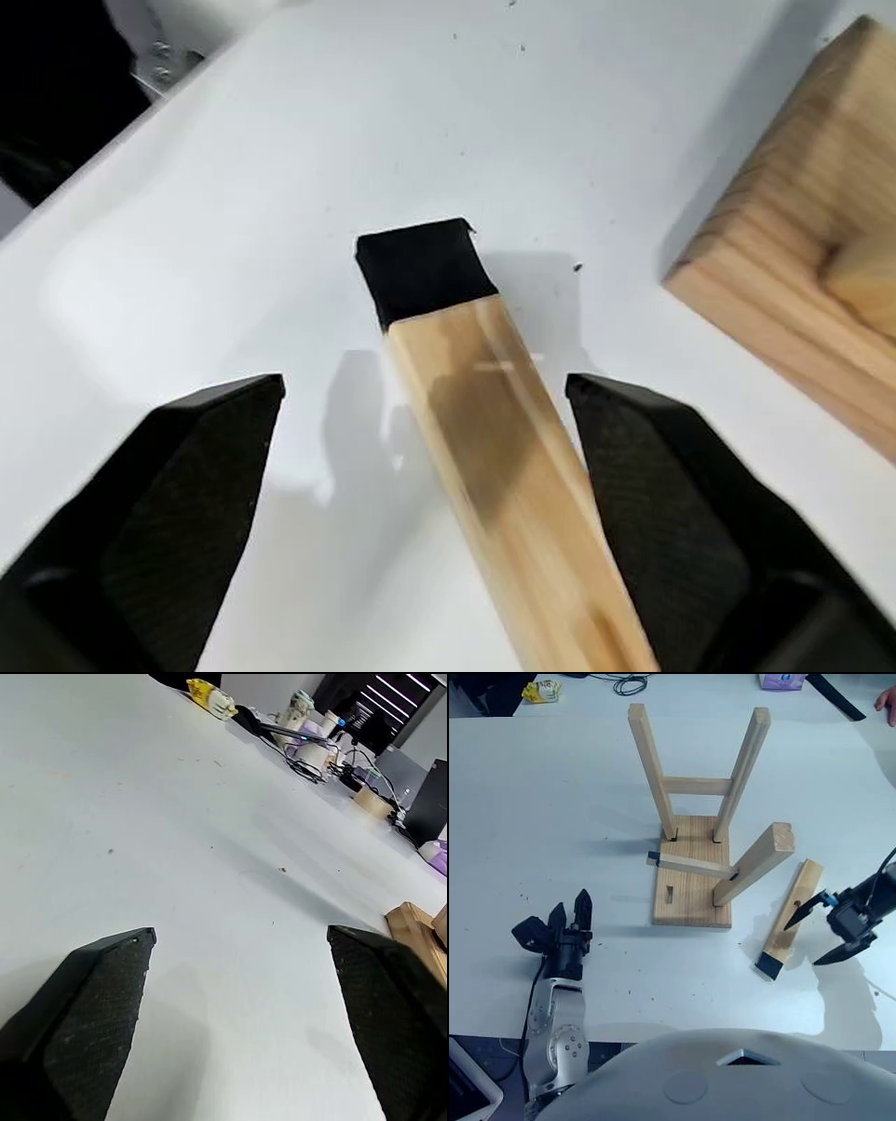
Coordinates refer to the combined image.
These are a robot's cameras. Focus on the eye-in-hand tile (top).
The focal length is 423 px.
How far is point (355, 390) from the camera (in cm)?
13.7
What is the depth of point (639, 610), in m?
0.072
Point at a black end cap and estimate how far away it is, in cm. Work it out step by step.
Pixel: (417, 269)
Edge pixels: (365, 285), (474, 250)
Span in the image = √((474 - 365)² + (285 - 250)²) = 114 px
Physical span ≈ 4.1 cm
Depth = focal length · physical span / span in the image = 423 · 4.1 / 114 = 15.2 cm
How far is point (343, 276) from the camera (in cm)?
14.4
